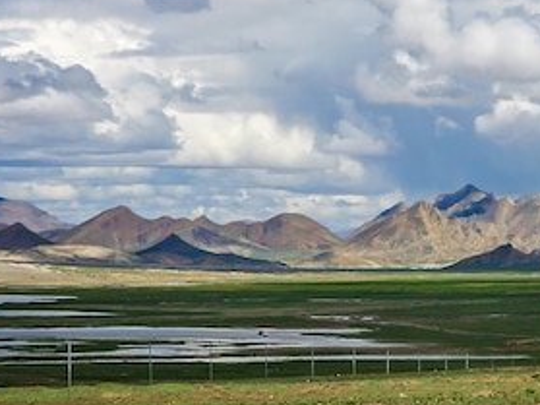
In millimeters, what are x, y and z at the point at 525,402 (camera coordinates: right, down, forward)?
(7829, 6128, 45714)

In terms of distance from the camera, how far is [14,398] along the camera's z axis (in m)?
55.3

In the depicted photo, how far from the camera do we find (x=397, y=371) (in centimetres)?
7570

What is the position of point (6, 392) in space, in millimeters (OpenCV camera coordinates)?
(-9996, 7236, 58420)

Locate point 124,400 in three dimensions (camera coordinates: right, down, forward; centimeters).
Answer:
(-522, 714, 5501)

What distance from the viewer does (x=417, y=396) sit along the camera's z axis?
171 feet

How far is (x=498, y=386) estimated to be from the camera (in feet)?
189

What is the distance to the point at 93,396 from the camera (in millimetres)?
56272

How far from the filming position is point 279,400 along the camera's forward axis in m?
55.0

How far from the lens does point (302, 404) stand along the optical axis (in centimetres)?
5183

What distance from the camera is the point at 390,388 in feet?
192

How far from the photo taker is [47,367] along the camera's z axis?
76.6 metres
